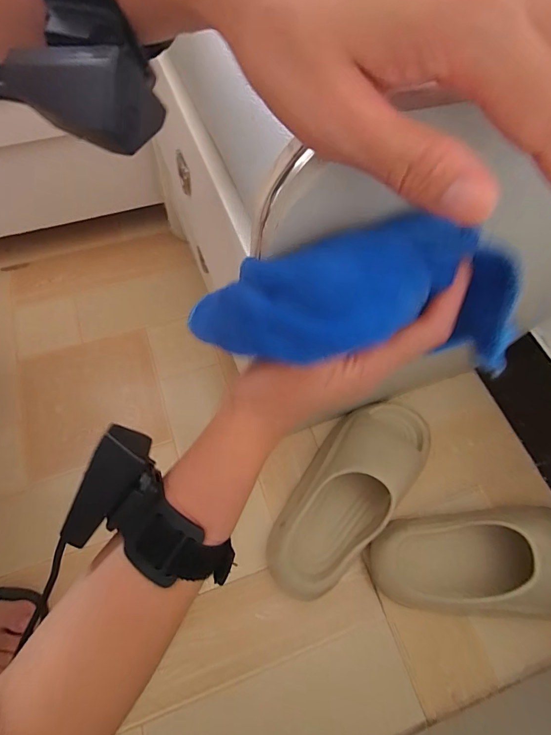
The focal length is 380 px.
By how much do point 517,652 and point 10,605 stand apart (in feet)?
1.938

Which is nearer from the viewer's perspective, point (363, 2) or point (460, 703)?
point (363, 2)

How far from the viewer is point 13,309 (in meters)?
0.603

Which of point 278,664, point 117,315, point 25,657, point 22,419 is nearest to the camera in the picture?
point 25,657

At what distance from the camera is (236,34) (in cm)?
12.1

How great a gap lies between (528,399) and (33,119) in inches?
30.35

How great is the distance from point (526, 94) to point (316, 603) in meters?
0.517

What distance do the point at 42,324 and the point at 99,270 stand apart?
0.451ft

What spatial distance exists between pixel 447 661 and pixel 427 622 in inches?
1.55

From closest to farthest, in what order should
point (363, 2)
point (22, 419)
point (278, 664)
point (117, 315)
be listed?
point (363, 2) < point (278, 664) < point (22, 419) < point (117, 315)

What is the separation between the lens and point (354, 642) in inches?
17.96

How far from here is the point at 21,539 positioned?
46.0cm

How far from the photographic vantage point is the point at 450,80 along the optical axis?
110 mm

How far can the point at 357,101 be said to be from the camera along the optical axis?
11.4 centimetres

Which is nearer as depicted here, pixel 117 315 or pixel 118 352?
pixel 118 352

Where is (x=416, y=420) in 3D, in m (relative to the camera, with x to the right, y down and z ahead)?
(0.200, 0.075, 0.558)

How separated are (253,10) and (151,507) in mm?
220

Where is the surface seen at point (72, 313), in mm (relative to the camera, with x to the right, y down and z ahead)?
(-347, -92, 611)

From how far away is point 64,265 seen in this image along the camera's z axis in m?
0.644

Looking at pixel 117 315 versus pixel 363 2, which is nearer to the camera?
pixel 363 2

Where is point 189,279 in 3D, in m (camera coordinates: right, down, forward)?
(-0.157, -0.159, 0.659)

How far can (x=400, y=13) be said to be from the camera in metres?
0.101

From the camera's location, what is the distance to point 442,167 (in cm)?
12.0
